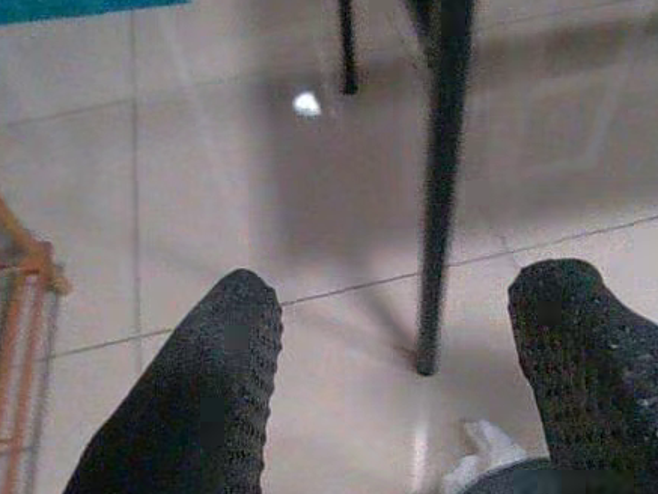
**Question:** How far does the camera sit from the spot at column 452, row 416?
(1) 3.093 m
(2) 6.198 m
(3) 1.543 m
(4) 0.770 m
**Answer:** (4) 0.770 m

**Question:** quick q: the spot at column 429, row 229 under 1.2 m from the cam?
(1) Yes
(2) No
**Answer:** (1) Yes

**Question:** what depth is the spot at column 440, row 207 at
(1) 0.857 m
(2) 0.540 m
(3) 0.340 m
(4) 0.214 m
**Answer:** (2) 0.540 m

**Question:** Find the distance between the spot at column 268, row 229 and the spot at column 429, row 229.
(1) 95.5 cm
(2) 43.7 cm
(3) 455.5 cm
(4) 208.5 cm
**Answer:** (2) 43.7 cm

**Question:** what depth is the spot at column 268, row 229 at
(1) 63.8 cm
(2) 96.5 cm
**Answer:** (2) 96.5 cm

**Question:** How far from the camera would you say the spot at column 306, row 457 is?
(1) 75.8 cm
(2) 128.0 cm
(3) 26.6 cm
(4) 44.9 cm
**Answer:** (1) 75.8 cm

